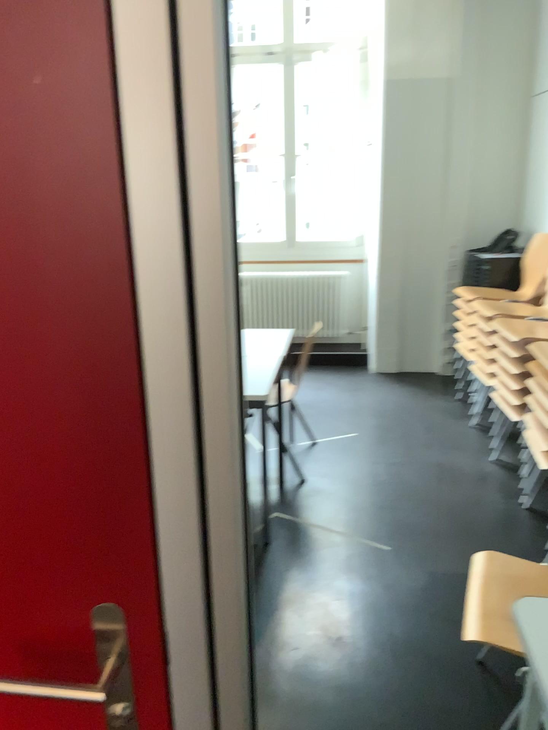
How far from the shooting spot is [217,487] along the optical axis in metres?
0.66

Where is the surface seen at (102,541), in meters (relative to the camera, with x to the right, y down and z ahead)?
(-0.19, 0.21, 0.69)

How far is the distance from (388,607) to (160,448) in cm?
200

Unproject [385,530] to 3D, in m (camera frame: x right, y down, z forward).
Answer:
(0.51, 0.79, 2.76)

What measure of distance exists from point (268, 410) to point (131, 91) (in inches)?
41.2

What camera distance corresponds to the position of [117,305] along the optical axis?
0.60 metres

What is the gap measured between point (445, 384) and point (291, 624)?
1.07 m

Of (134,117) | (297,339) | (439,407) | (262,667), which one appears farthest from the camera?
(439,407)

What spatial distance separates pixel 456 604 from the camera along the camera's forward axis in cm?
235

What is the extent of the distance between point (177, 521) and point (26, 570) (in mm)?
199

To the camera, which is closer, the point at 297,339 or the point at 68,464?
the point at 68,464

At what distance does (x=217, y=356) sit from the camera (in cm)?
61

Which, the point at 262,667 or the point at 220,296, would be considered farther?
the point at 262,667

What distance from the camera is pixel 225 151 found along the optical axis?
540 mm

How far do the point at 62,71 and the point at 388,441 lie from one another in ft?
6.41

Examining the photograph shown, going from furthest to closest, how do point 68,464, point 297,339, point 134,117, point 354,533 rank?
point 354,533
point 297,339
point 68,464
point 134,117

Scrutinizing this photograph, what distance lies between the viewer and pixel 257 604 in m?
2.34

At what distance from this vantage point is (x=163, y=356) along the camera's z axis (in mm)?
617

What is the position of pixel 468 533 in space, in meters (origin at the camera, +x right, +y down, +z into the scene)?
(0.84, 0.76, 2.62)

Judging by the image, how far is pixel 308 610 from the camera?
7.70 feet

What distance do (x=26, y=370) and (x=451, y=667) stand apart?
1.96m

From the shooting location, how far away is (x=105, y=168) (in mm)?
567

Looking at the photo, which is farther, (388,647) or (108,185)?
(388,647)
